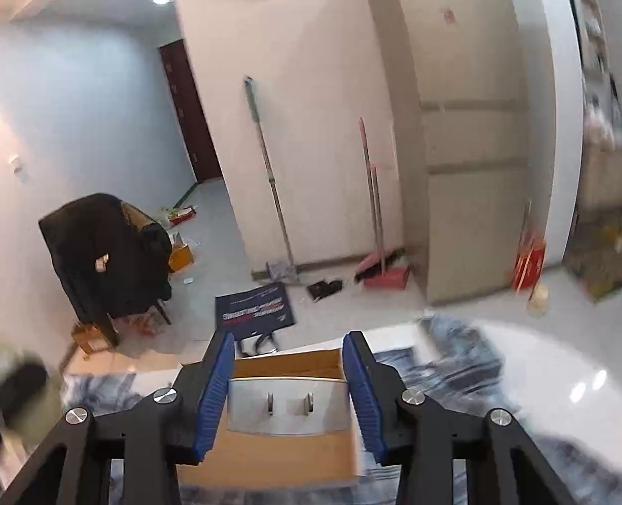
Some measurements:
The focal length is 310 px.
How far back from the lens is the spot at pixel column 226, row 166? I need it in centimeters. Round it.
156 centimeters
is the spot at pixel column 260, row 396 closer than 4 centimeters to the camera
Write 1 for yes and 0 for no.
0
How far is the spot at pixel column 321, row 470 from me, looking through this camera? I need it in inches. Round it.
11 inches
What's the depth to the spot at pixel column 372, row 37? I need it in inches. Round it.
48 inches
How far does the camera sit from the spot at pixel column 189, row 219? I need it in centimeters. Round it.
311 centimeters
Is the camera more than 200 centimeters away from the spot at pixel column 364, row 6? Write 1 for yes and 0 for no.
0
